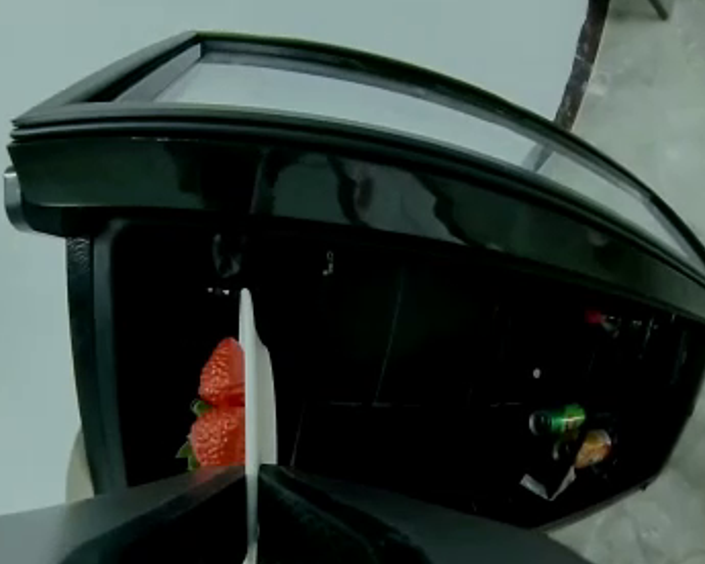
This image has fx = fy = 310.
The range from the camera to the point at <109, 340> is 157 mm.
Relative to the camera, the point at <103, 442> sits at a depth of 163 mm.
Taking depth into account, the point at <499, 172> and the point at <109, 340> are 252 mm apart.
The depth of the point at <21, 434> is 440 mm.
Between the point at <471, 64> and the point at <499, 172>, the one that lies farther from the camera is the point at <471, 64>.
